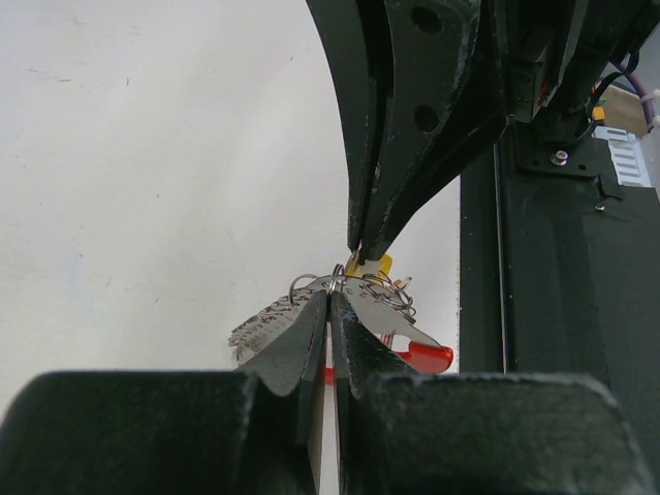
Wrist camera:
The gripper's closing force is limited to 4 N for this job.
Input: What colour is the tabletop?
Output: The tabletop is white or pale grey.
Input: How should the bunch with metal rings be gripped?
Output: Firmly, by a ring, avoiding tangles.
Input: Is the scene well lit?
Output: Yes, the scene is bright enough to see the objects clearly.
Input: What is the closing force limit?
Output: 4 N
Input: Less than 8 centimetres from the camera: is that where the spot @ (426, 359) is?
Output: no
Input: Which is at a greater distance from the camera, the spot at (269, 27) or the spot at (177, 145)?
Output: the spot at (269, 27)
